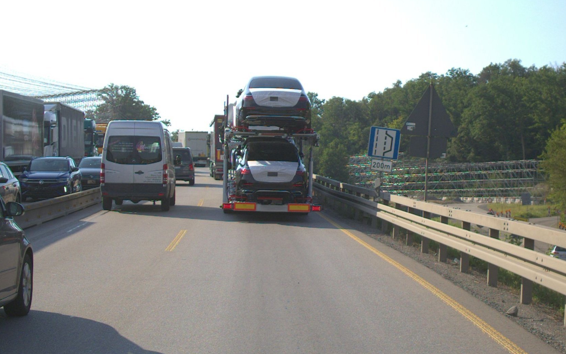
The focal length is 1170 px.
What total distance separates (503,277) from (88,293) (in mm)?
5568

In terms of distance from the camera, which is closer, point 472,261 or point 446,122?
point 472,261

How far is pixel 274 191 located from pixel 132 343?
19.4 meters

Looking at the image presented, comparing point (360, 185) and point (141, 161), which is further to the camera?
point (360, 185)

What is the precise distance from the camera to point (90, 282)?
14.9 metres

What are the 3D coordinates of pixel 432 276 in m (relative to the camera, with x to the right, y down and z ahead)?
(2.09, 1.38, 16.31)

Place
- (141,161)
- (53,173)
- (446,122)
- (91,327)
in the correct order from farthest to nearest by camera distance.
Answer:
(53,173) → (141,161) → (446,122) → (91,327)

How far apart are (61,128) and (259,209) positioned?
1033 inches

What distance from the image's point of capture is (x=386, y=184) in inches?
1083

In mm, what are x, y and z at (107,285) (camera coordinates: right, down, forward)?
(-2180, 1343, 14523)

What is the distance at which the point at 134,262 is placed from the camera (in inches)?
696

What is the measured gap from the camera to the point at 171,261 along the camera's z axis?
1801 cm

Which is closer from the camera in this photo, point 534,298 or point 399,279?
point 534,298

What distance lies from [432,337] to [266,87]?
760 inches

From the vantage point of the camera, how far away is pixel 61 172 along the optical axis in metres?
39.2

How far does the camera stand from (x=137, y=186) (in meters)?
32.4

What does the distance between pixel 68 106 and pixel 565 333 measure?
46642mm

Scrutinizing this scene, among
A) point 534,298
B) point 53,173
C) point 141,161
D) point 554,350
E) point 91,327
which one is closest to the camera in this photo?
point 554,350

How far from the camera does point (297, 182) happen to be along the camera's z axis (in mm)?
29216

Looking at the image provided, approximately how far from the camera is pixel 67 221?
90.7 feet

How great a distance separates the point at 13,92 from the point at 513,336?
3245cm

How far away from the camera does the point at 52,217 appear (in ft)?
88.8

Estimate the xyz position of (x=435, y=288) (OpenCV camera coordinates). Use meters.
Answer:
(1.93, 1.40, 14.77)
